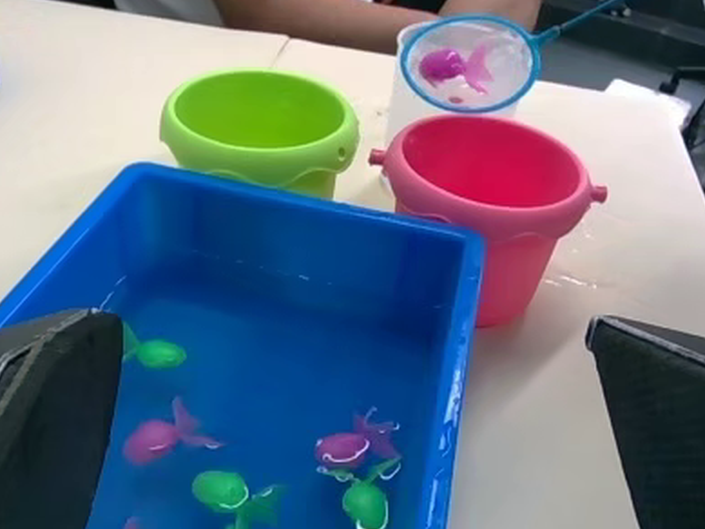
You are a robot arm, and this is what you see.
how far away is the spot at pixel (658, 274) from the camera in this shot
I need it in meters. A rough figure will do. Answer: Looks like 0.49 meters.
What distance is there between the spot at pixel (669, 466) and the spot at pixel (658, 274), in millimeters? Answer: Straight line: 443 millimeters.
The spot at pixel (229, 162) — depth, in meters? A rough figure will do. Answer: 0.39 meters, roughly.
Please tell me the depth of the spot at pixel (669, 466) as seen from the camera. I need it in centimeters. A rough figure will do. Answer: I'd say 8 centimeters.
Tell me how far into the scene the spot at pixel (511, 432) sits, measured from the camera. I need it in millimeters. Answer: About 360 millimeters from the camera.
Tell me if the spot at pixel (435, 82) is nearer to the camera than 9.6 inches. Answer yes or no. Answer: no
